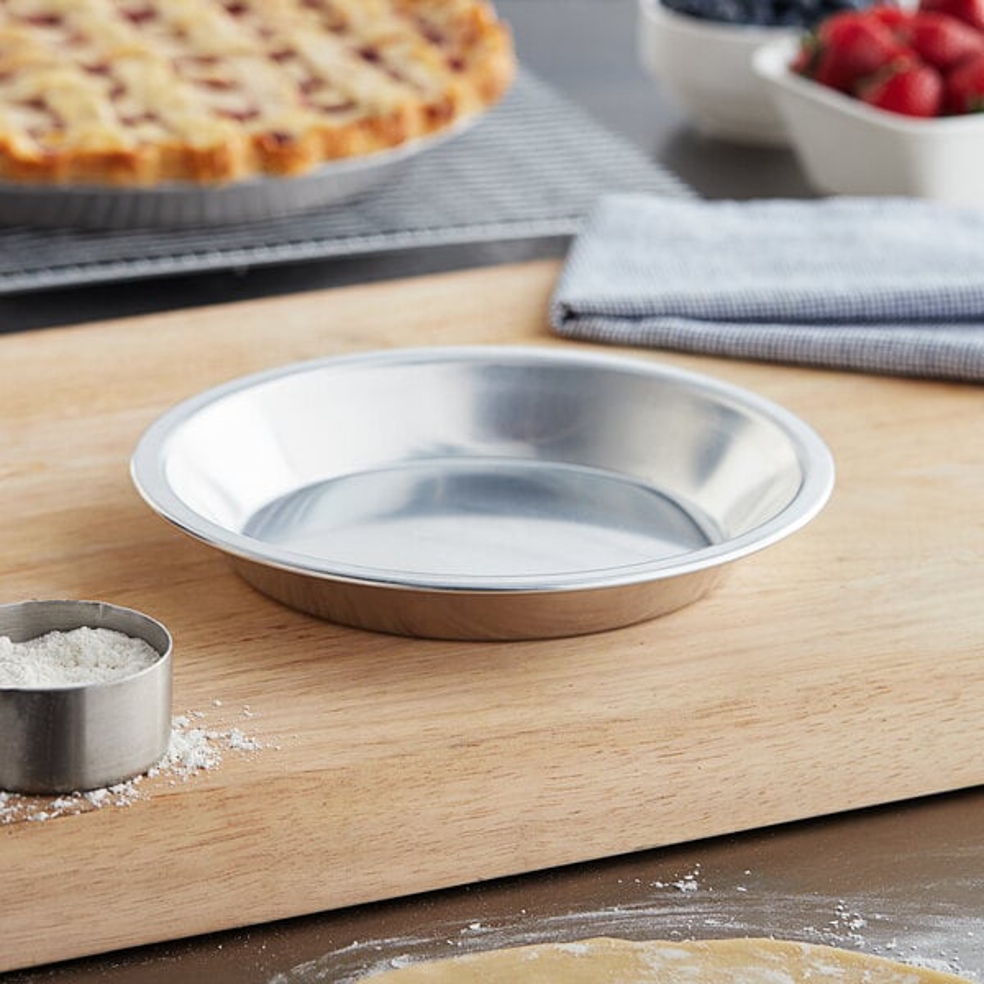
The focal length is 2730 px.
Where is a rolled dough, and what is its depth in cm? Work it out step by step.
Pixel: (663, 968)
Edges: (368, 978), (958, 978)
Size in pixels = 958 - 368 = 590 px
True size ≈ 15.8 cm
Depth = focal length * true size / size in pixels = 2730 * 15.8 / 590 = 73.1 cm
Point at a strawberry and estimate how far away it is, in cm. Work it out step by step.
Pixel: (855, 50)
Edges: (817, 58), (899, 41)
Size in pixels = sqrt((899 - 817)^2 + (58 - 41)^2) = 84 px
True size ≈ 3.8 cm
Depth = focal length * true size / size in pixels = 2730 * 3.8 / 84 = 123.5 cm
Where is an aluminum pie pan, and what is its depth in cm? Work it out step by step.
Pixel: (481, 484)
Edges: (136, 484), (830, 489)
Size in pixels = sqrt((830 - 136)^2 + (489 - 484)^2) = 694 px
True size ≈ 22.3 cm
Depth = focal length * true size / size in pixels = 2730 * 22.3 / 694 = 87.7 cm
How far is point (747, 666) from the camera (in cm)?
80.2
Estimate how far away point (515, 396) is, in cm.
92.9
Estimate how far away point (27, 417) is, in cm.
95.1
